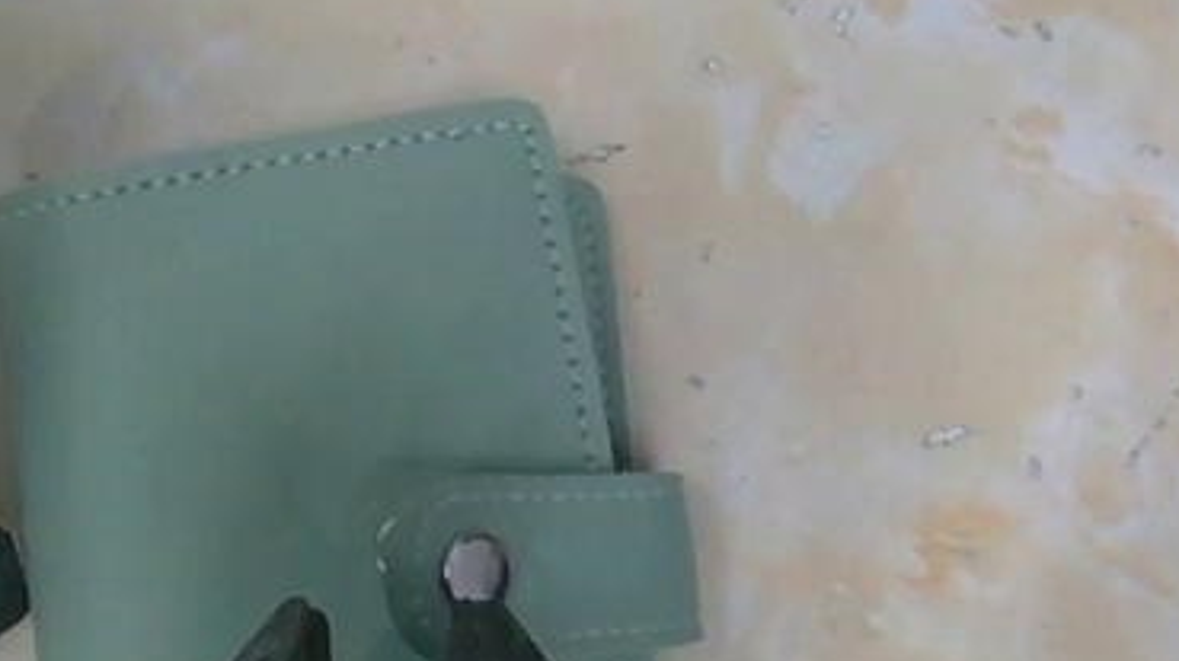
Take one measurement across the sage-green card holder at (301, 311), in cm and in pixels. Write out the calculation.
True size ≈ 8.1 cm
Edges: (32, 607), (683, 509)
Size in the image = √((683 − 32)² + (607 − 509)²) = 658 px
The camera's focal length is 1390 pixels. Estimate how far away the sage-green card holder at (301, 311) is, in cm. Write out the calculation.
Depth = focal length × true size / size in the image = 1390 × 8.1 / 658 = 17.1 cm
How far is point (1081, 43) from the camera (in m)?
0.191
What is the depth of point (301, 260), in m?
0.173
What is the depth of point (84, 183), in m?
0.184
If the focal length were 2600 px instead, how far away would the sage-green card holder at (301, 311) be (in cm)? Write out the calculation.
Depth = focal length × true size / size in the image = 2600 × 8.1 / 658 = 32.0 cm
